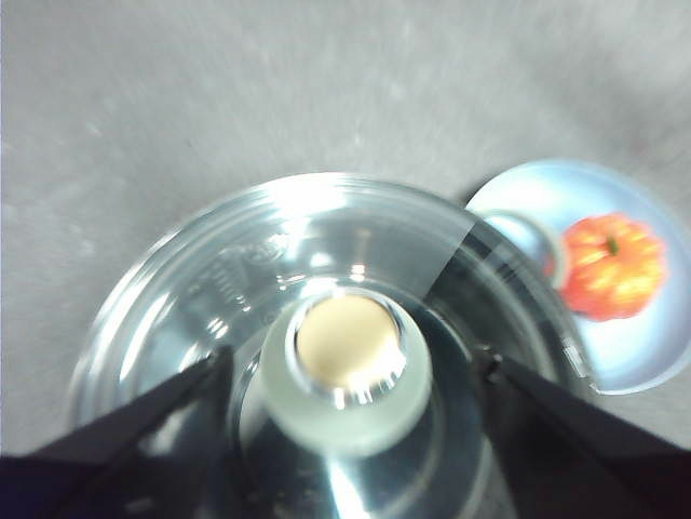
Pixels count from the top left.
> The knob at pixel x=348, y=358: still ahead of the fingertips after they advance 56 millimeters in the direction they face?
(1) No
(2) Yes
1
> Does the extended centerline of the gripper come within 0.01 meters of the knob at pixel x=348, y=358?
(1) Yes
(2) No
2
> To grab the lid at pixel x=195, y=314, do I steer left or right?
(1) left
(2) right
1
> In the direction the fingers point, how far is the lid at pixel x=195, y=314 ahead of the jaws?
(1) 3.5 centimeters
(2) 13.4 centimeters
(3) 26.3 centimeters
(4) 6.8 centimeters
2
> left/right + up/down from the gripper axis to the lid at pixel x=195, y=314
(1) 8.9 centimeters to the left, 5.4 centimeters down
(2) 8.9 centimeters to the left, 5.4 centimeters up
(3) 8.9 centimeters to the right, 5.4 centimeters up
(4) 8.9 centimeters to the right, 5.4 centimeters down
1
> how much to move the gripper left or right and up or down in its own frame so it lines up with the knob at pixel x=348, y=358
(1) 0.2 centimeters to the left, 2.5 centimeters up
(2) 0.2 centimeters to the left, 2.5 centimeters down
2
